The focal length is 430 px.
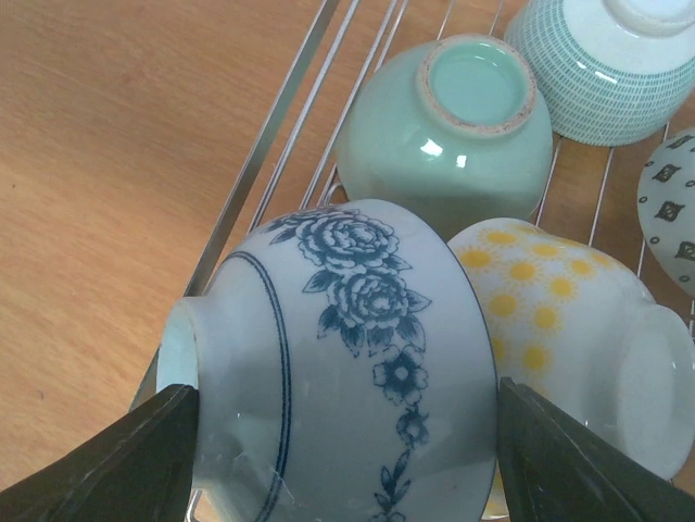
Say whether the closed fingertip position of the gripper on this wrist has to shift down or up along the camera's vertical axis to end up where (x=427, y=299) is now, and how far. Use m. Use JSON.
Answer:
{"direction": "up", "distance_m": 0.024}

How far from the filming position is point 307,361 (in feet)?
0.300

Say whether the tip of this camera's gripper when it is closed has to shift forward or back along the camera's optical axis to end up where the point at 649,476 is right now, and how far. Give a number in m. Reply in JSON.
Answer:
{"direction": "back", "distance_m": 0.039}

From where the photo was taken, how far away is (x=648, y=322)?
0.130m

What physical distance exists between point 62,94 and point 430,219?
10.10 inches

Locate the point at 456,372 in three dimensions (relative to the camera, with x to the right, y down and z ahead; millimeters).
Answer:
(25, 25, 93)

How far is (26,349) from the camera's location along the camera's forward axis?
24.2 centimetres

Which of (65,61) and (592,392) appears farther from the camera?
(65,61)

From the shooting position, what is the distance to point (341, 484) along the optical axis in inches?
3.39

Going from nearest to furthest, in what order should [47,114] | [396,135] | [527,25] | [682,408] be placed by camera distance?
1. [682,408]
2. [396,135]
3. [527,25]
4. [47,114]

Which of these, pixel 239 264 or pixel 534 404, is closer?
pixel 534 404

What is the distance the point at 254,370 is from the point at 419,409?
0.036 m

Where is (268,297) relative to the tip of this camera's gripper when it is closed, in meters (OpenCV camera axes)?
(-0.018, -0.024, 0.006)

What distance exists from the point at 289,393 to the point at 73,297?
218mm

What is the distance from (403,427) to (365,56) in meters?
0.268

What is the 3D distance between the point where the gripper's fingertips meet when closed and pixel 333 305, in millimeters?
23

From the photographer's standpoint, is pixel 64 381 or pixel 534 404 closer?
pixel 534 404

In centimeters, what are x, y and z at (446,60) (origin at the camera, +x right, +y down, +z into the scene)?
(4.5, -8.7, 18.7)

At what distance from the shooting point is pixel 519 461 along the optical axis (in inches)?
3.21

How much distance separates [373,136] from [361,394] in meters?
0.147

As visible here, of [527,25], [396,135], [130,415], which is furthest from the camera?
[527,25]

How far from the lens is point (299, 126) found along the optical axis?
0.278 m

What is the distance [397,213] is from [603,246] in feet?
0.662

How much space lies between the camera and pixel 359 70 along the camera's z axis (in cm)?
28.9

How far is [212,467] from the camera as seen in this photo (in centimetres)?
9.1

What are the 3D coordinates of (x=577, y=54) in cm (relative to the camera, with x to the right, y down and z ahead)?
(11.7, -10.2, 21.3)

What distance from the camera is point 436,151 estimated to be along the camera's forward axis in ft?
0.619
